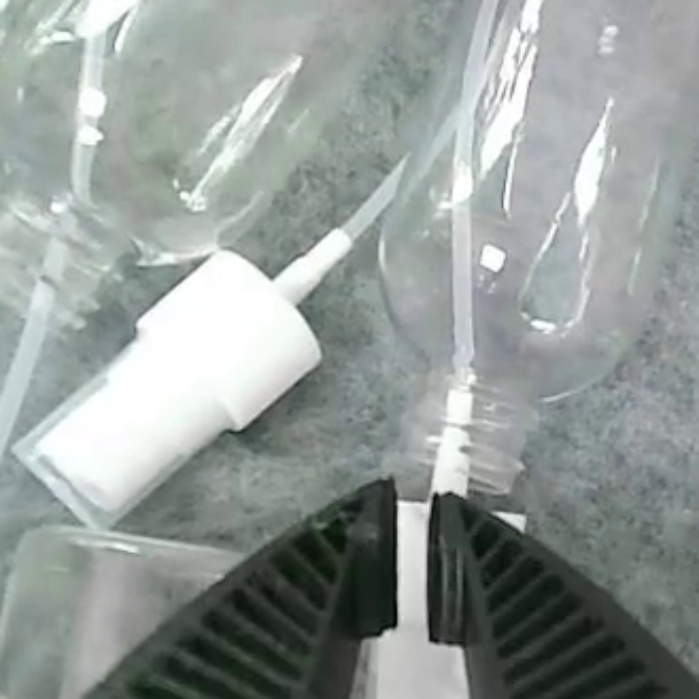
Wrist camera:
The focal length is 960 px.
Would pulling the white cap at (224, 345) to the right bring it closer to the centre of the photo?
yes
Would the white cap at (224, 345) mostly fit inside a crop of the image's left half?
yes
